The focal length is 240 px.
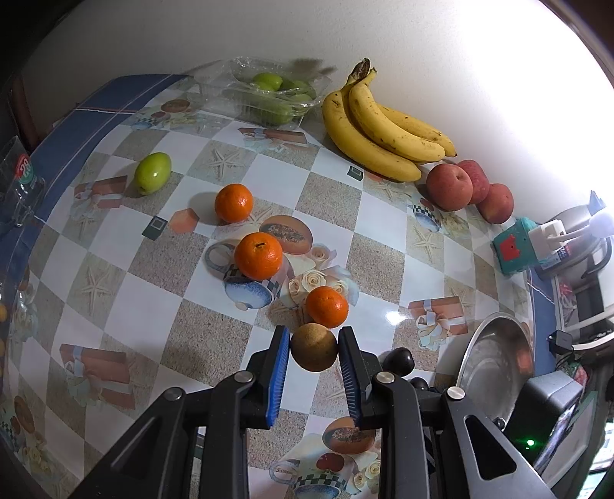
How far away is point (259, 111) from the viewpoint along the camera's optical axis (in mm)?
264

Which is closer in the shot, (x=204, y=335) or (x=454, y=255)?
(x=204, y=335)

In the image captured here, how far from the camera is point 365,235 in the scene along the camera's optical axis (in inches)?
9.75

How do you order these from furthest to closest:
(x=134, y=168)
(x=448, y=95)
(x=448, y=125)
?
(x=448, y=125)
(x=448, y=95)
(x=134, y=168)

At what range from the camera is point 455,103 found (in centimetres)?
26.5

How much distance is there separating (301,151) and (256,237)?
0.156 meters

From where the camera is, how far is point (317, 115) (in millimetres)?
317

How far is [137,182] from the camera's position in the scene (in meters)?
0.176

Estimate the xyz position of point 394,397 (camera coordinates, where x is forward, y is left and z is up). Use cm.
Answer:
(6.6, -2.7, -4.1)

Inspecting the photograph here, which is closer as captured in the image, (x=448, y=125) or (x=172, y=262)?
(x=172, y=262)

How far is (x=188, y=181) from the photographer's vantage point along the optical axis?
0.717ft

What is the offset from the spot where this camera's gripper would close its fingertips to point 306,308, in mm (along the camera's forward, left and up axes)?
(56, 3, 4)

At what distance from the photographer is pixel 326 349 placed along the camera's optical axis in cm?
11.6

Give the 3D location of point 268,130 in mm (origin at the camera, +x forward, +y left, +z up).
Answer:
(276, 57, 189)

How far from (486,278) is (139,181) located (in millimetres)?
463

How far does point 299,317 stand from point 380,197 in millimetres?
179

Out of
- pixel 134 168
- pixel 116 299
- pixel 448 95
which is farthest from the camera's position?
pixel 448 95

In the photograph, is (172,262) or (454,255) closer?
(172,262)

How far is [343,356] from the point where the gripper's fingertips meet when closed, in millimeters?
33

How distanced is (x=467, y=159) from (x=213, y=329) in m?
0.487

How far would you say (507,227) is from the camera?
377 millimetres

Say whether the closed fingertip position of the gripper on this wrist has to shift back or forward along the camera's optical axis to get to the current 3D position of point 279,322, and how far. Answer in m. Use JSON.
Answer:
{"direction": "forward", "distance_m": 0.066}

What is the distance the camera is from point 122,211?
0.187 metres

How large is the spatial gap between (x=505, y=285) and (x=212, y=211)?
45.3cm

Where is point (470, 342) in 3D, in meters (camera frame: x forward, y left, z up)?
(0.203, -0.172, -0.078)

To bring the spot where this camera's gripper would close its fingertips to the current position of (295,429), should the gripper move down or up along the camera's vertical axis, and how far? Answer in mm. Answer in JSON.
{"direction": "down", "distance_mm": 98}

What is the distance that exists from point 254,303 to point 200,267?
0.193ft
